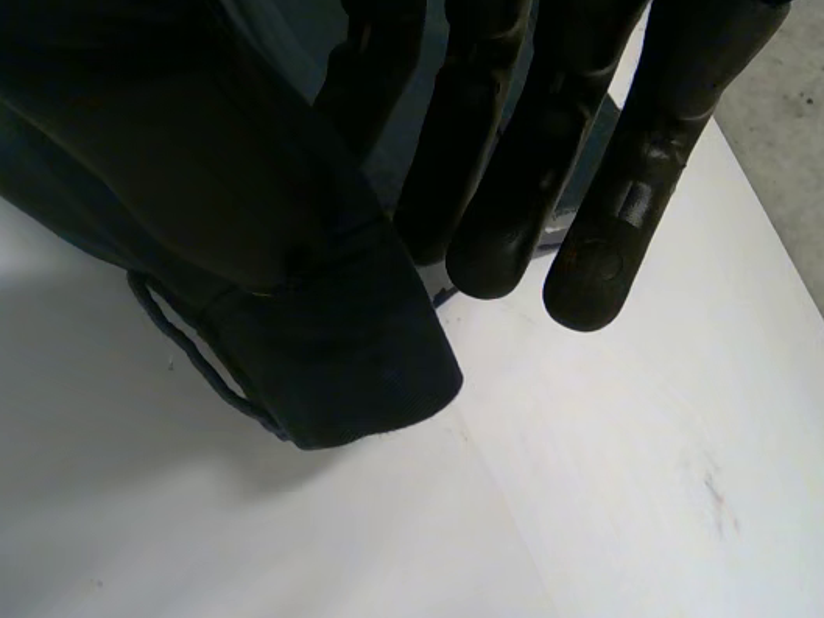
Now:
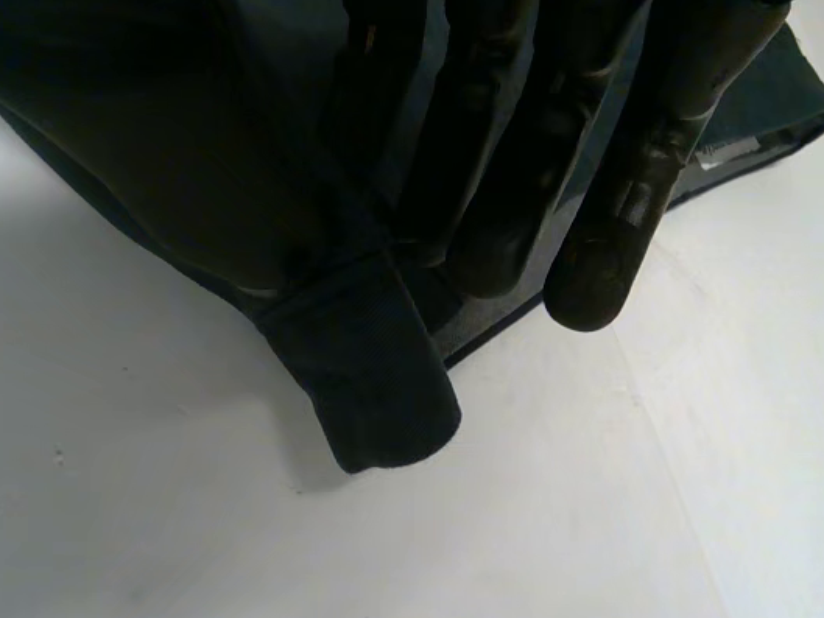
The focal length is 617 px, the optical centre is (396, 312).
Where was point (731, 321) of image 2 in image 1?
[560, 345]
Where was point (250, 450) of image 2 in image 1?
[43, 548]
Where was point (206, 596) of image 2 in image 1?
out of view
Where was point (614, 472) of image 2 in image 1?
[444, 508]
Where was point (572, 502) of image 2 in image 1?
[401, 543]
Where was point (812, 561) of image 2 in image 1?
[646, 558]
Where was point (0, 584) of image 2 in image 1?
out of view
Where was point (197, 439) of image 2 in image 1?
out of view
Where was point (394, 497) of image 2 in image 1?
[208, 569]
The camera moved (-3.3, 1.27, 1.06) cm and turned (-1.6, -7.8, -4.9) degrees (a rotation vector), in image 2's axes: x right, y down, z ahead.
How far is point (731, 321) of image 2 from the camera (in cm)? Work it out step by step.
Match in image 1: (560, 345)
Lens distortion: small
Without the rotation = (560, 345) rotated by (1.6, 7.8, 4.9) degrees = (651, 347)
Shift in x = 651 - 731 = -80 px
Pixels from centre = 651 - 396 = 255 px
Depth = (focal length * move right - pixels from centre * move ahead) / shift = (617 * (-3.3) - 255 * 1.06) / (-80) = (-2036.1 - 270.3) / (-80) = -2306.4 / (-80) = 28.8 cm
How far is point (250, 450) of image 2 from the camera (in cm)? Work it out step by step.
Match in image 1: (43, 548)
Lens distortion: small
Without the rotation = (43, 548) rotated by (1.6, 7.8, 4.9) degrees = (133, 489)
Shift in x = 133 - 250 = -117 px
Pixels from centre = 133 - 396 = -263 px
Depth = (focal length * move right - pixels from centre * move ahead) / shift = (617 * (-3.3) - (-263) * 1.06) / (-117) = (-2036.1 - (-278.78)) / (-117) = -1757.32 / (-117) = 15.0 cm
